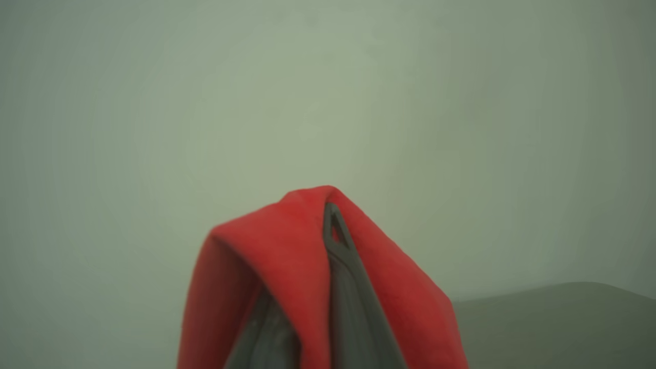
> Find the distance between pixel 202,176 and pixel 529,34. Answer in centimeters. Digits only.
77.9
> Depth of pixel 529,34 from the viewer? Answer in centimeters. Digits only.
54.6
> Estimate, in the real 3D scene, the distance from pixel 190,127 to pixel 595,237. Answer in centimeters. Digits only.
114.7
